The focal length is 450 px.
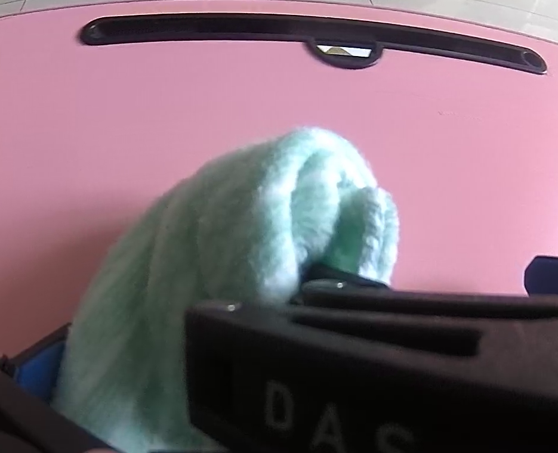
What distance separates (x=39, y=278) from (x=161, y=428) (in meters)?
0.090

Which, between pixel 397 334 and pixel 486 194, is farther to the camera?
pixel 486 194

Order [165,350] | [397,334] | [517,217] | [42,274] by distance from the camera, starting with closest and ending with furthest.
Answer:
[397,334] → [165,350] → [42,274] → [517,217]

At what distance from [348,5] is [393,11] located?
0.094 ft

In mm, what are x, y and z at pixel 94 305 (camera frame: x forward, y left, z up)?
(112, 50, -22)

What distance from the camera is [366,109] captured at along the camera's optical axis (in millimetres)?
208

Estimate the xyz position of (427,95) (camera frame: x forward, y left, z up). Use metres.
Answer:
(0.217, -0.078, 0.068)

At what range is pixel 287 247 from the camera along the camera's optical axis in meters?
0.094

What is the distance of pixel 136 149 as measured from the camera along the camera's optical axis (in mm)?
185

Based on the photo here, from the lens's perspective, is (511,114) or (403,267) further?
(511,114)

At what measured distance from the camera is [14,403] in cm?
6.9

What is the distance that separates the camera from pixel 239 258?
0.306 feet

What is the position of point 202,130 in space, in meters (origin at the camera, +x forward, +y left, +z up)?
(0.193, 0.034, 0.043)

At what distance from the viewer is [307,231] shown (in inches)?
3.86

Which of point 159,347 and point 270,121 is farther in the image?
point 270,121

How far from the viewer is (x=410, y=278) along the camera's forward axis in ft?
0.565

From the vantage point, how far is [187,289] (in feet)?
0.339

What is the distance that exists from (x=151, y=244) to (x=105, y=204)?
0.068m

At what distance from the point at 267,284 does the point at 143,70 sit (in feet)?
0.525

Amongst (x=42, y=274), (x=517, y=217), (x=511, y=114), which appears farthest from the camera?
(x=511, y=114)

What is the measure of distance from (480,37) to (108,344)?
0.890 ft

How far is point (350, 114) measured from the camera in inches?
8.09

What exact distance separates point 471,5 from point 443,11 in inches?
3.65
